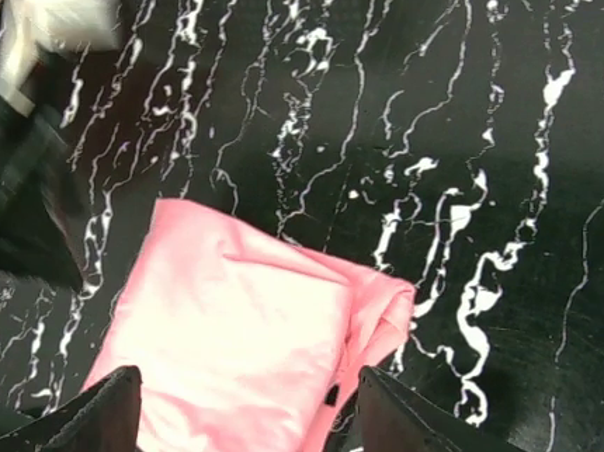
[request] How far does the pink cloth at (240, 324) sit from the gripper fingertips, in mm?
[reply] Roughly 250 millimetres
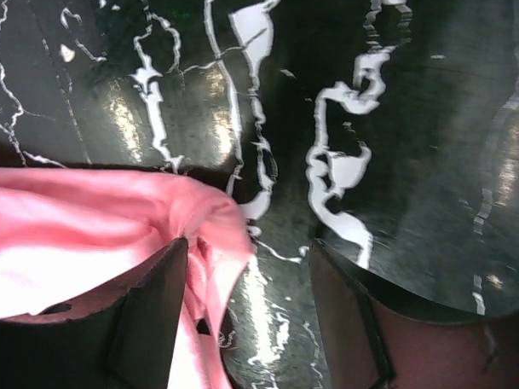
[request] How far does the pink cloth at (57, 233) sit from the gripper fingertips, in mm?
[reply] Roughly 86 millimetres
